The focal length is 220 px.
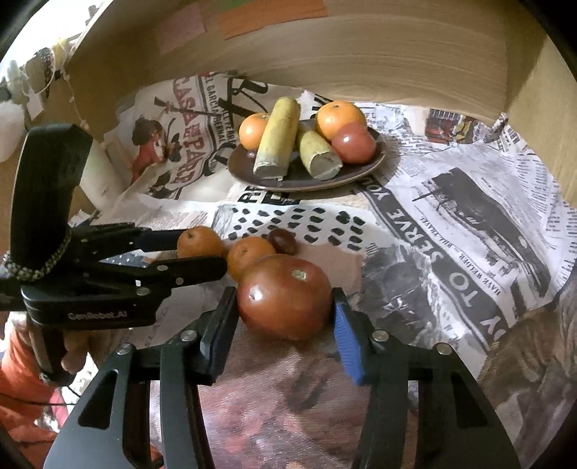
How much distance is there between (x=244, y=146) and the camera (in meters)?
0.277

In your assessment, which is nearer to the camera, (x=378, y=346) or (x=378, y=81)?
(x=378, y=346)

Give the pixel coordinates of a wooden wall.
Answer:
(360, 47)

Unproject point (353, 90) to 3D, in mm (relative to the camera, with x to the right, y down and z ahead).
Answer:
(123, -258, 310)

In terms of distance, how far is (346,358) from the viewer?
0.074 meters

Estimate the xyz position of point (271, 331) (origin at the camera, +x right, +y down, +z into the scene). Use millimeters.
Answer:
(-5, 42, 96)

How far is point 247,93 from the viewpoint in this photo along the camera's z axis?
0.985 ft

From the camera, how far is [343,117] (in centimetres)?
22.4

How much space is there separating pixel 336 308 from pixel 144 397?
9.0 cm

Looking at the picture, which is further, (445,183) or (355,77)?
(355,77)

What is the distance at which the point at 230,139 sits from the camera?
0.351 meters

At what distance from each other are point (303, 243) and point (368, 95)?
0.315 meters

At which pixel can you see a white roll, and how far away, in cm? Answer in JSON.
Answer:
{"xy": [97, 173], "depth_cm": 30.4}

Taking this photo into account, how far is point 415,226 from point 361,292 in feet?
0.268

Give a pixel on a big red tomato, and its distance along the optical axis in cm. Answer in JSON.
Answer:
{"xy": [285, 296], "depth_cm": 9.6}

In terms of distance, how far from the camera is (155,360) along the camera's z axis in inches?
2.37

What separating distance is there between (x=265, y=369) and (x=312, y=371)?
0.087ft

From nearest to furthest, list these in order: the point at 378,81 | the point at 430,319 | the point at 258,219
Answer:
the point at 430,319 → the point at 258,219 → the point at 378,81

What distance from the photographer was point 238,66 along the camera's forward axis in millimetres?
336

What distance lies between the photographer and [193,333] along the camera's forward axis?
72 mm
